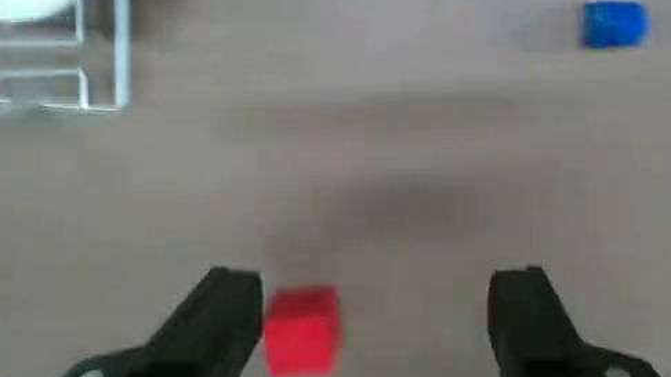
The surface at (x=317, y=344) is 4.7 cm above the table.
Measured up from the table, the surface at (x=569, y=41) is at 0.0 cm.
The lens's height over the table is 42.0 cm.
